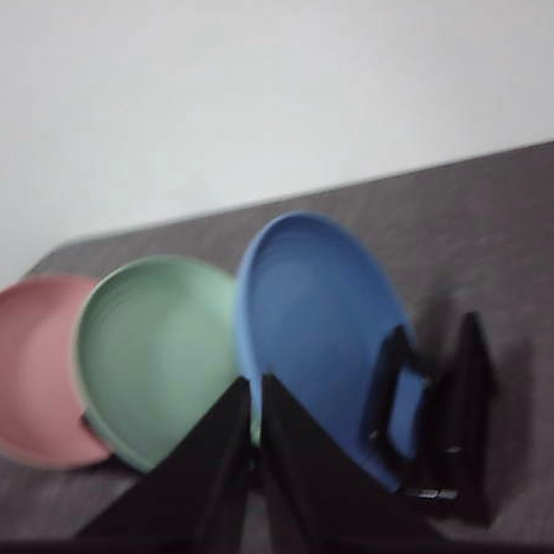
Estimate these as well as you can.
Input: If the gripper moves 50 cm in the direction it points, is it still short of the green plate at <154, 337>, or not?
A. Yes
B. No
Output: B
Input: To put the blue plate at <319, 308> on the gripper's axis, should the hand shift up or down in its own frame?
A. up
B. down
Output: B
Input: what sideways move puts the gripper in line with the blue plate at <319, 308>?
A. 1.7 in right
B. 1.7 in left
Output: A
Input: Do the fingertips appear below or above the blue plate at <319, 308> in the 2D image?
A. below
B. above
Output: A
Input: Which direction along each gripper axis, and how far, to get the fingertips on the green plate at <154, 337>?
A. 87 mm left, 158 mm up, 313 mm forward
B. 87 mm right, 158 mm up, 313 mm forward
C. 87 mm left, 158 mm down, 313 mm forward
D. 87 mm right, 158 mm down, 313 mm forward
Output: C
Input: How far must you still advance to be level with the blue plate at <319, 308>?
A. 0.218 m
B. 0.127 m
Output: A
